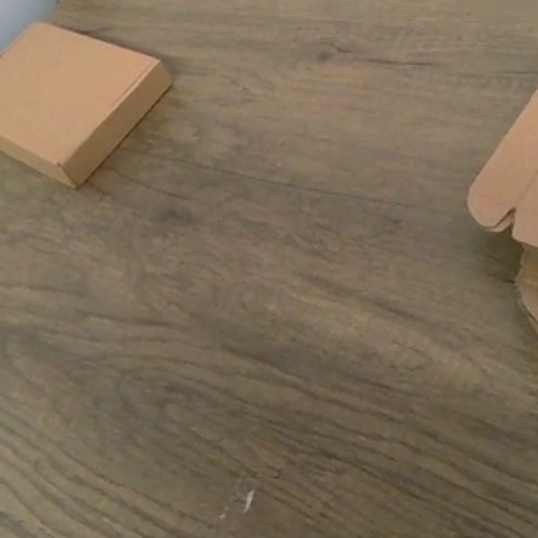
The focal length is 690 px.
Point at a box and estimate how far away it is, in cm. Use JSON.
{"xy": [62, 95], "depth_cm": 62.9}
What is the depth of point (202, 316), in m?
0.477
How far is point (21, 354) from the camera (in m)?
0.509
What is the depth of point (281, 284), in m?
0.471
